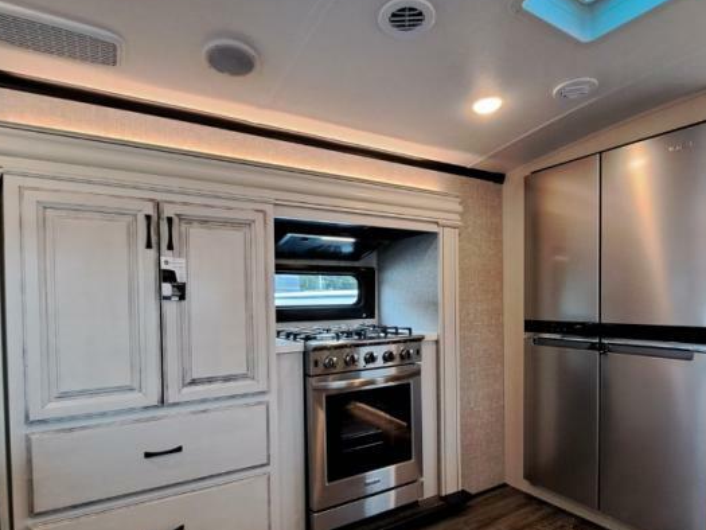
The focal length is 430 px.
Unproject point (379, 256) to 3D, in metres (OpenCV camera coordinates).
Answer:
(0.21, -0.04, 3.01)

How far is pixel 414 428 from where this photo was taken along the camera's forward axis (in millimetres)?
2388

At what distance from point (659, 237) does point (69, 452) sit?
2.67m

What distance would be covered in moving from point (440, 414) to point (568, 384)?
77 cm

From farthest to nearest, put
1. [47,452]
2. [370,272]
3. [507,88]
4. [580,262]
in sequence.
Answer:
[370,272]
[580,262]
[507,88]
[47,452]

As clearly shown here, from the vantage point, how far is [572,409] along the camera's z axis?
2.26m

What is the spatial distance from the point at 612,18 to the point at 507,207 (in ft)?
5.02

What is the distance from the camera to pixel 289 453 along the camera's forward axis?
2.06 meters

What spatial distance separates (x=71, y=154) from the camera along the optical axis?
173cm

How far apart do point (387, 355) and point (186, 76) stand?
1563 mm

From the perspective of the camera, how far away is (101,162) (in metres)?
1.77

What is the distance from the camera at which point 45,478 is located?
157 cm

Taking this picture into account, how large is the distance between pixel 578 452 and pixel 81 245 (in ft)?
8.52

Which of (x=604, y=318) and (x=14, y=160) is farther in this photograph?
(x=604, y=318)

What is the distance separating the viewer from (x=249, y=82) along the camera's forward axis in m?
1.93

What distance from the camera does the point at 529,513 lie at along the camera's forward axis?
234 cm

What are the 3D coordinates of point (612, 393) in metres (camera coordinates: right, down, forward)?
(1.38, 0.68, 2.06)

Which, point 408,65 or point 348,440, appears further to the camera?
point 348,440

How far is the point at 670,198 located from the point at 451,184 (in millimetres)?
1232

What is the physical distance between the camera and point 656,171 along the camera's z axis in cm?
199

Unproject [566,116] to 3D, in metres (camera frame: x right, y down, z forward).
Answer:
(1.10, -0.74, 2.18)

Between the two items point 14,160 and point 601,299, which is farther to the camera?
point 601,299

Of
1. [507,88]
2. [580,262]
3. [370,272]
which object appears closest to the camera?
[507,88]
